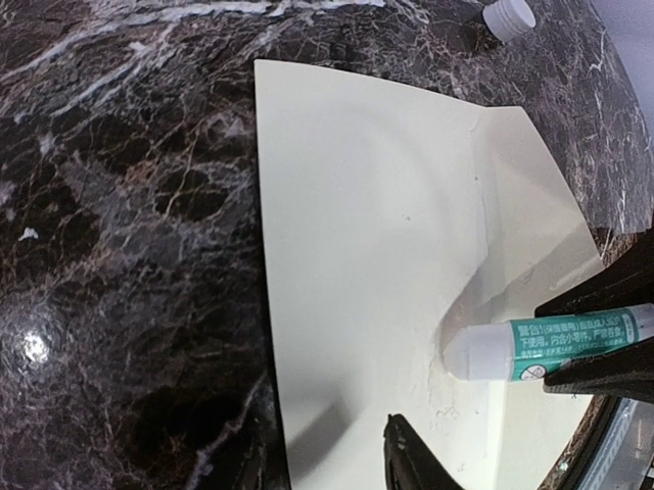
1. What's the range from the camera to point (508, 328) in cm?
The camera sees point (508, 328) at a depth of 10.8 cm.
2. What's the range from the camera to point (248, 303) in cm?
The camera sees point (248, 303) at a depth of 9.7 cm.
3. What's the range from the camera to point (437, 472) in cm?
The camera sees point (437, 472) at a depth of 6.2 cm.
